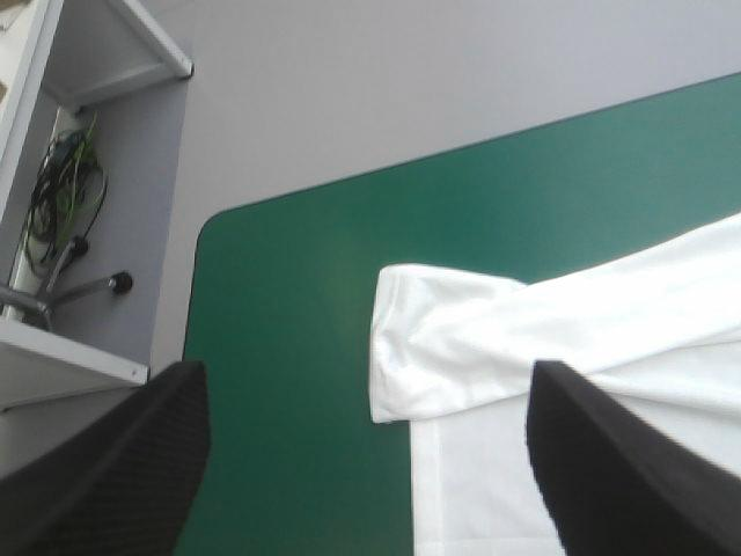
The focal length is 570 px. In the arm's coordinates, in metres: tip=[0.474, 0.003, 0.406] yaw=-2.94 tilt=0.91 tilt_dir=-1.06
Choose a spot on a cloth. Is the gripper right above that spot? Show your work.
Cloth: at (646, 321)
Spot straight below the gripper: (552, 505)
Offset right in the picture ≈ 0.086 m
Offset up in the picture ≈ 0.118 m
Picture right, in the arm's axes = (cos(yaw), sin(yaw)) = (cos(-2.94), sin(-2.94)) = (-0.980, -0.200)
Picture up, in the arm's axes = (-sin(yaw), cos(yaw)) = (0.200, -0.980)
Move = offset right × picture right + offset up × picture up = 0.086 × (-0.980, -0.200) + 0.118 × (0.200, -0.980) = (-0.061, -0.133) m
Target = tip + move = (0.474, 0.003) + (-0.061, -0.133) = (0.413, -0.130) m
Distance to move = √((-0.061)² + (-0.133)²) = 0.146 m
Lined up (within 0.02 m)? 0.146 ≥ 0.02, so no
